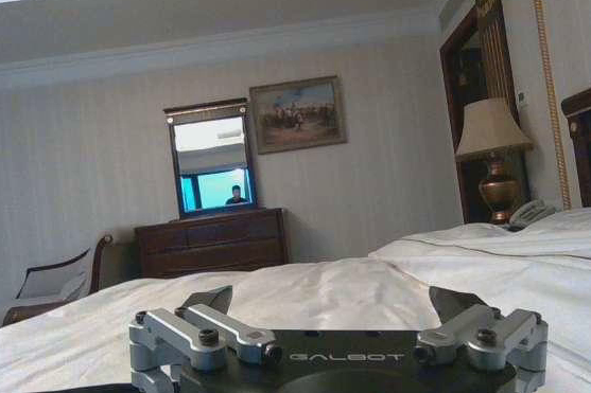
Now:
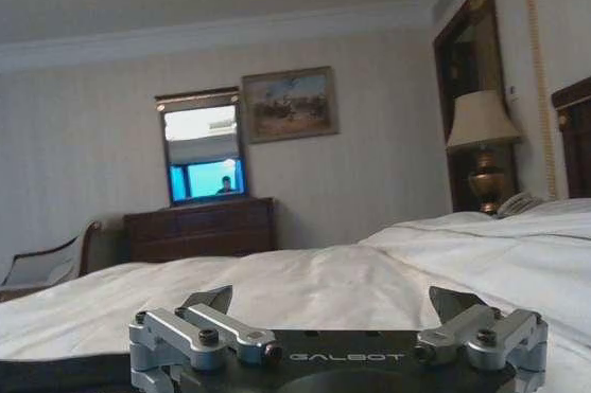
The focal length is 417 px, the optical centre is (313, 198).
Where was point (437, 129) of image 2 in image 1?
[446, 138]
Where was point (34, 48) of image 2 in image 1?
[46, 64]
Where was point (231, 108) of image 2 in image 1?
[239, 119]
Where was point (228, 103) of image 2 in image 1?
[236, 114]
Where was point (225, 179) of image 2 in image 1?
[235, 189]
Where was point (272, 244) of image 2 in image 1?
[282, 256]
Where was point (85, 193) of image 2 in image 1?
[96, 206]
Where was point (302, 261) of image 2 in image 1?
[312, 276]
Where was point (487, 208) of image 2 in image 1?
[499, 216]
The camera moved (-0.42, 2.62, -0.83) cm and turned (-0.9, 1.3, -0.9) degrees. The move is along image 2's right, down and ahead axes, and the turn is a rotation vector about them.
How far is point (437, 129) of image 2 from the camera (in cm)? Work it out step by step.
Same point in image 1: (446, 138)
Lens distortion: small
Without the rotation = (446, 138) rotated by (0.9, -1.3, 0.9) degrees = (437, 134)
Parallax in y = 134 - 129 = 5 px, too small to triangulate
Depth by eye ≈ 371.9 cm
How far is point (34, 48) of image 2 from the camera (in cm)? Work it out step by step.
Same point in image 1: (46, 64)
Lens distortion: small
Without the rotation = (46, 64) rotated by (0.9, -1.3, 0.9) degrees = (33, 50)
Parallax in y = 50 - 48 = 2 px, too small to triangulate
Depth by eye ≈ 363.8 cm
